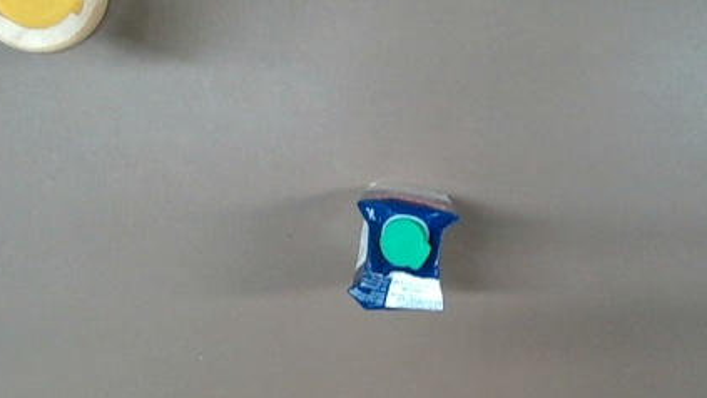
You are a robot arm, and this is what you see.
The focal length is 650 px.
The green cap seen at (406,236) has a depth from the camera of 42.7 centimetres.
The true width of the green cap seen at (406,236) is 3.2 centimetres.
